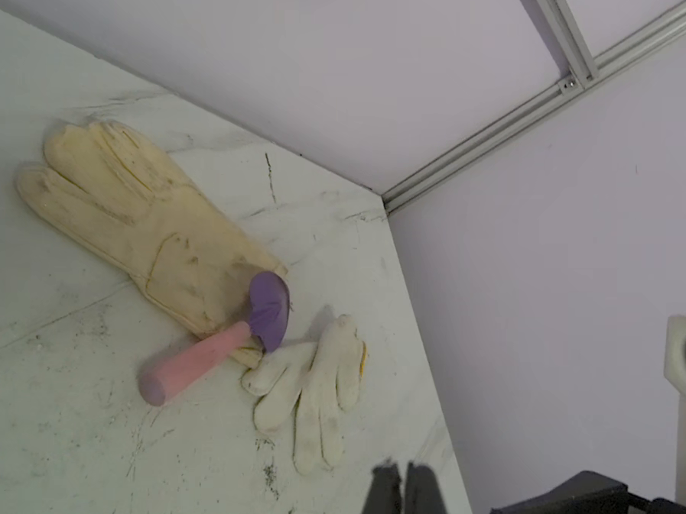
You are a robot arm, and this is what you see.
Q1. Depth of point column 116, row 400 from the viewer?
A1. 0.406 metres

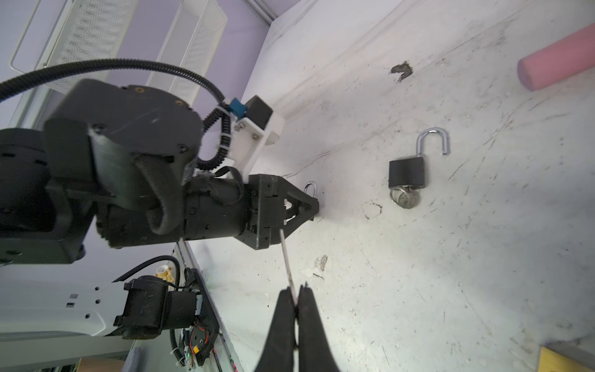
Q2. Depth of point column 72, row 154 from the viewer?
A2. 0.099 metres

